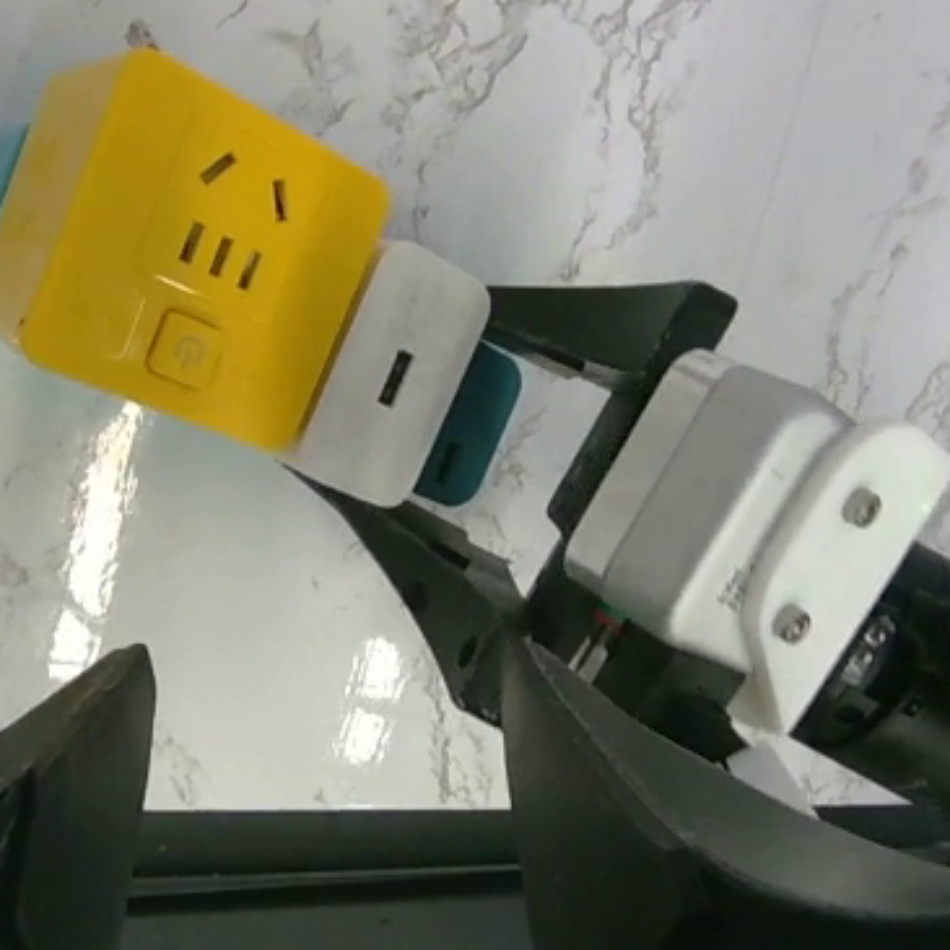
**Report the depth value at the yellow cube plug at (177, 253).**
18.4 centimeters.

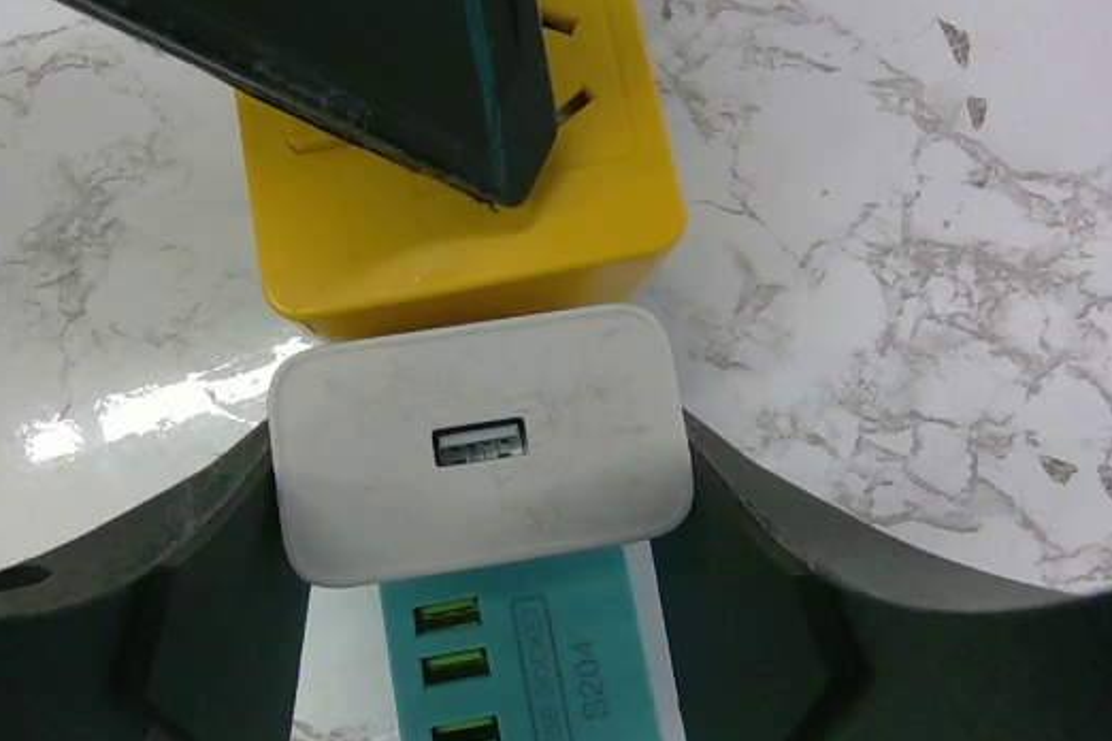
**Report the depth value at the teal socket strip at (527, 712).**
15.5 centimeters.

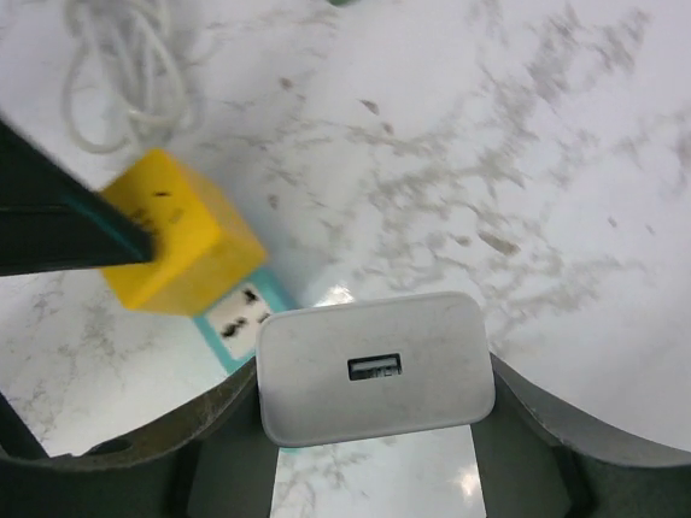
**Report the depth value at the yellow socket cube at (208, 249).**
21.6 centimeters.

